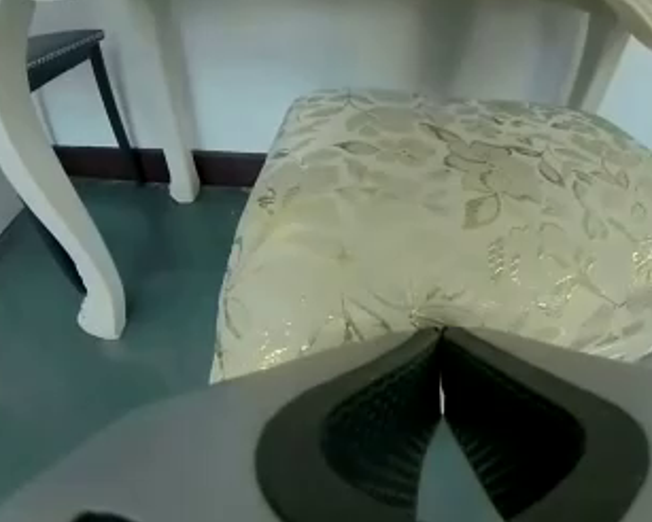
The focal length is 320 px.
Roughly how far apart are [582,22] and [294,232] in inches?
31.09

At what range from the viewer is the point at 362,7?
0.491 metres

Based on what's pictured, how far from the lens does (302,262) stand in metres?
0.133

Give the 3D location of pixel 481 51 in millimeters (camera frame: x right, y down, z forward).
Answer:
(307, -438, 520)

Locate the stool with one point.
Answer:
[478,225]

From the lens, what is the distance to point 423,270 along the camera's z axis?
0.124m

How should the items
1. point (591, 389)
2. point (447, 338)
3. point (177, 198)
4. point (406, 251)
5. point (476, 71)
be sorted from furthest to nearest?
point (177, 198) → point (476, 71) → point (406, 251) → point (447, 338) → point (591, 389)

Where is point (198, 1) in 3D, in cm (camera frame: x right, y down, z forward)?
(-28.7, -47.4, 51.1)

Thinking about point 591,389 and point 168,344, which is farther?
point 168,344

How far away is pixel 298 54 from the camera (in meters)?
0.578

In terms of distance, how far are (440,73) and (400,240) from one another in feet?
2.041

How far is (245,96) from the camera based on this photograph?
2.172 feet

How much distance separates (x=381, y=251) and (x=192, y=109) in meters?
0.734

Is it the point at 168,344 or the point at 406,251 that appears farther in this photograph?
the point at 168,344

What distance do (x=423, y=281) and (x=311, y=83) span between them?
634 millimetres

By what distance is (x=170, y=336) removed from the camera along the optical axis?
59.7 cm

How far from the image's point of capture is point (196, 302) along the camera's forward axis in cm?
64.0

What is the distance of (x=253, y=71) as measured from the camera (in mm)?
614
